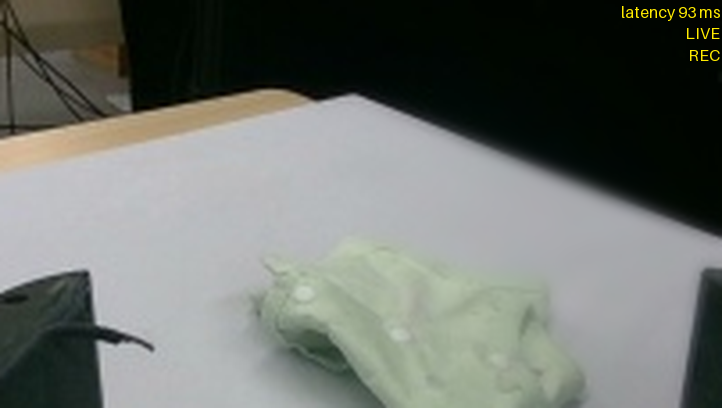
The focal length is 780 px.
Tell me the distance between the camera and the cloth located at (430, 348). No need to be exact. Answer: approximately 34 centimetres
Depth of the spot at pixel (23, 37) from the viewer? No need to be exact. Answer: approximately 173 centimetres
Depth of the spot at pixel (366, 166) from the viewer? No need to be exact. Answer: approximately 58 centimetres
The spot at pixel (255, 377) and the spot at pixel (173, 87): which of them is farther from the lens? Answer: the spot at pixel (173, 87)
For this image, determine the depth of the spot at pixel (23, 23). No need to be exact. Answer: approximately 174 centimetres
